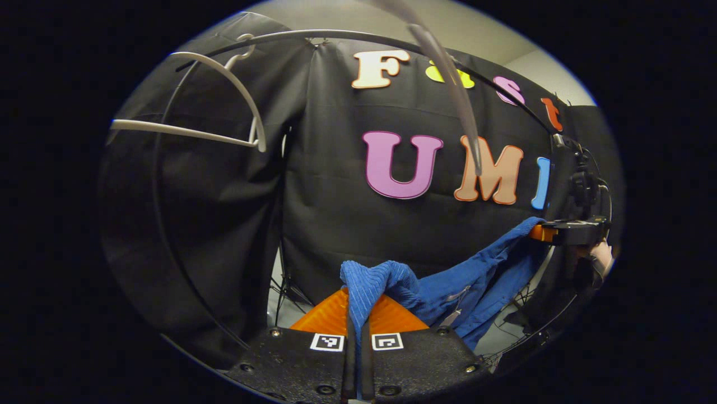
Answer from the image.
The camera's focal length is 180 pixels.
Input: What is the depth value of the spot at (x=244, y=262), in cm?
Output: 50.2
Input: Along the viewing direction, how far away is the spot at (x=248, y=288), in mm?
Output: 519
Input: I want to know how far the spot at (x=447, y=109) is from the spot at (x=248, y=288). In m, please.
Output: 1.070
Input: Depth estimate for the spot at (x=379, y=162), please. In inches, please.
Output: 24.6
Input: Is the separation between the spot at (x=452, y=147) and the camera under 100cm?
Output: yep
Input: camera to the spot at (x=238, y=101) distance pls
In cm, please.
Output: 37.6
